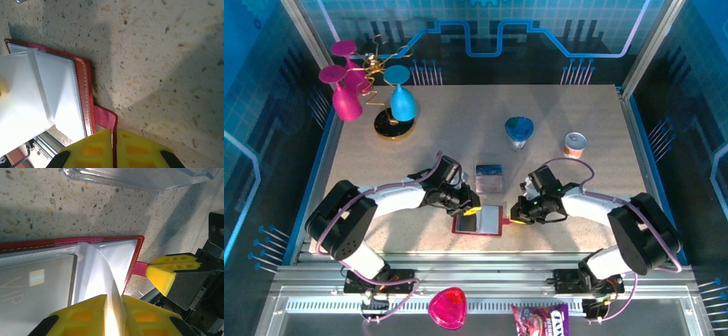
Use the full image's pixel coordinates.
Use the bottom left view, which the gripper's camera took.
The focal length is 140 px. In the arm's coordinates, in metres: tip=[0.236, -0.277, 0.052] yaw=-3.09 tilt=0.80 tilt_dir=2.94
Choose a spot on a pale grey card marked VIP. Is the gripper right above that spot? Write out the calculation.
Pale grey card marked VIP: pixel (35, 280)
Going straight down, the gripper lands at: (83, 273)
Gap right in the picture ≈ -0.033 m
Gap up in the picture ≈ 0.017 m (as if seen from straight overhead; perspective puts the point's pixel below the landing spot)
Picture right, in the arm's axes = (cos(yaw), sin(yaw)) = (cos(-3.09), sin(-3.09)) = (-0.999, -0.052)
Picture up, in the arm's axes = (-sin(yaw), cos(yaw)) = (0.052, -0.999)
Move = gap right · picture right + gap up · picture up = -0.033 · (-0.999, -0.052) + 0.017 · (0.052, -0.999) = (0.034, -0.015) m
Target = tip + move = (0.236, -0.277) + (0.034, -0.015) = (0.270, -0.292) m
Distance to move = √(0.034² + (-0.015)²) = 0.037 m
Lined up (within 0.02 m)? 0.037 ≥ 0.02, so no
